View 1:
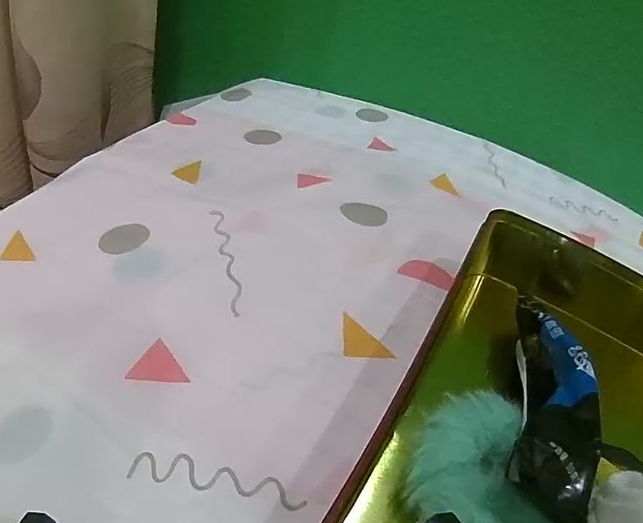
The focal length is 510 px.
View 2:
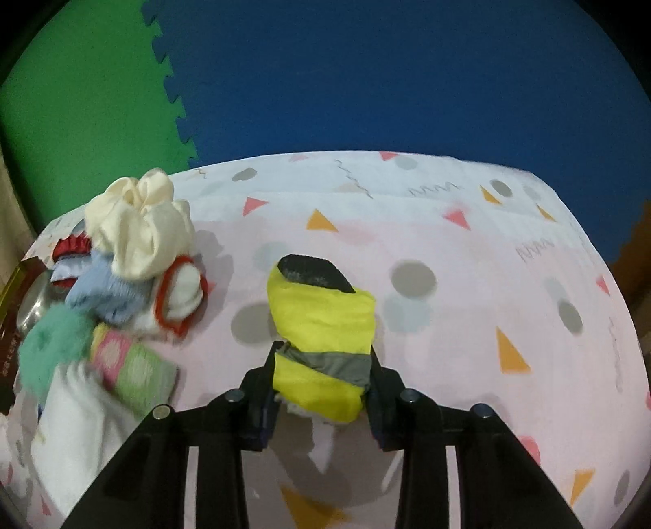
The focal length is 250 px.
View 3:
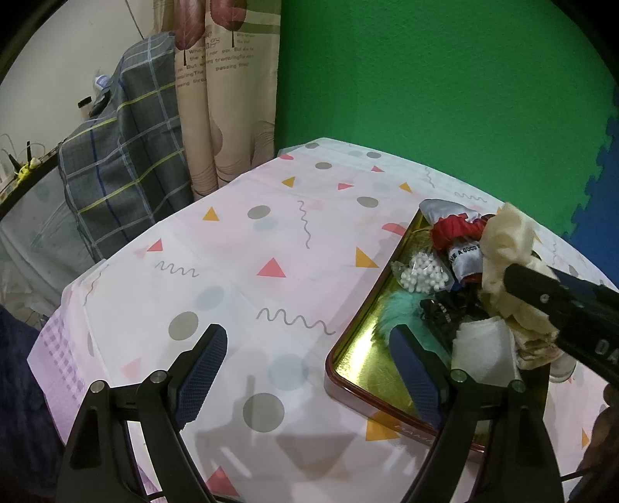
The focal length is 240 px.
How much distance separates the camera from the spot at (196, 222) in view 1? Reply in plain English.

30.8 centimetres, roughly.

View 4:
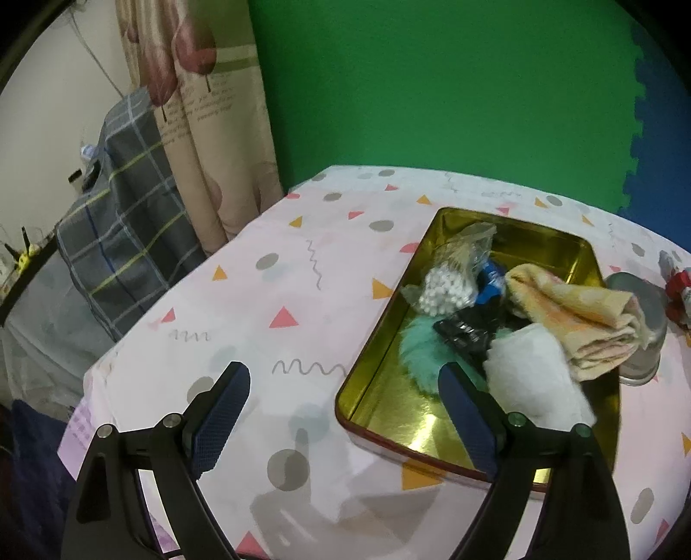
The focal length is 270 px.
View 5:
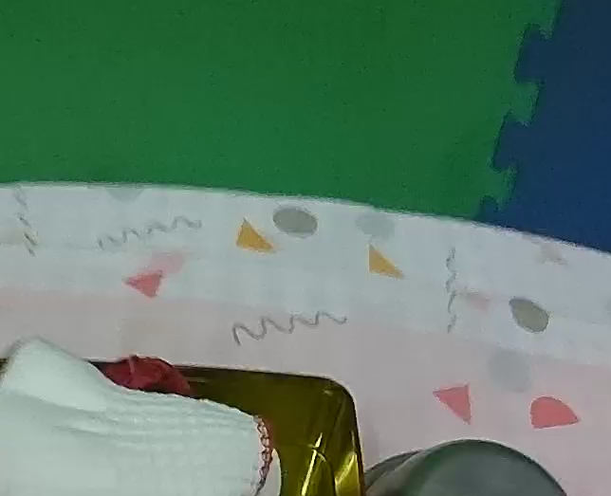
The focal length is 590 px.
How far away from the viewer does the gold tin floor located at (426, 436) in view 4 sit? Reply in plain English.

The camera is 15.1 centimetres from the gold tin floor located at (426, 436) in view 4.

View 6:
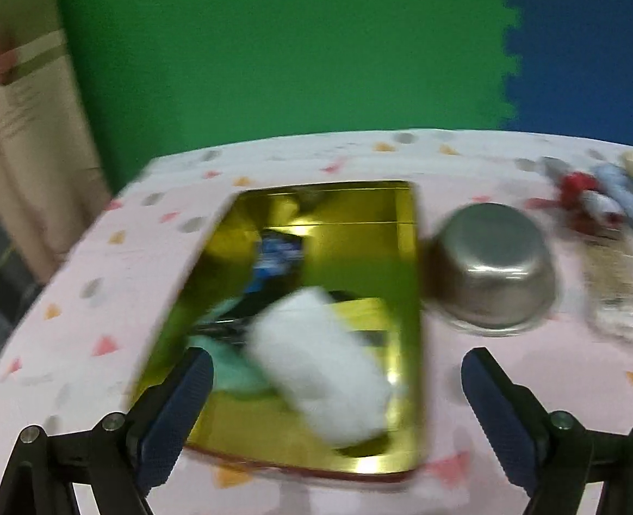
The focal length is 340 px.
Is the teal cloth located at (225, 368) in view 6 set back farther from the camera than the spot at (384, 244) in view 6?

no

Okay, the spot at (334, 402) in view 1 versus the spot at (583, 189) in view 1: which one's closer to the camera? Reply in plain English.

Pretty sure it's the spot at (334, 402) in view 1.

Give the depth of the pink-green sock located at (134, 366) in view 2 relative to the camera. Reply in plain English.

About 9.7 centimetres.

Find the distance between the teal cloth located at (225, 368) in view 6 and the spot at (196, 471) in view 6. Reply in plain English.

roughly 7.7 centimetres

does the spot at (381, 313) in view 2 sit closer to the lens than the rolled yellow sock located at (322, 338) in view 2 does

no

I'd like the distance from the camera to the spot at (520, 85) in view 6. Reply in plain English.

37.5 centimetres from the camera.

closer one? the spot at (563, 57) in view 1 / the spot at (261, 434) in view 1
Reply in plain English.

The spot at (261, 434) in view 1 is closer to the camera.

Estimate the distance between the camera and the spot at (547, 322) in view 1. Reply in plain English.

It's about 22.1 centimetres away.

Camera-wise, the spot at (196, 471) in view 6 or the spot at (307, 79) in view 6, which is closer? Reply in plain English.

The nearer one is the spot at (196, 471) in view 6.

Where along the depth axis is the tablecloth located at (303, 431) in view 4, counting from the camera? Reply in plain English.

It's about 16.9 centimetres away.

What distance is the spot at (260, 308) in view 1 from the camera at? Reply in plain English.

Maybe 25.2 centimetres.

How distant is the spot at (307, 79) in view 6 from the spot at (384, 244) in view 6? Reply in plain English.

I get 30.1 centimetres.

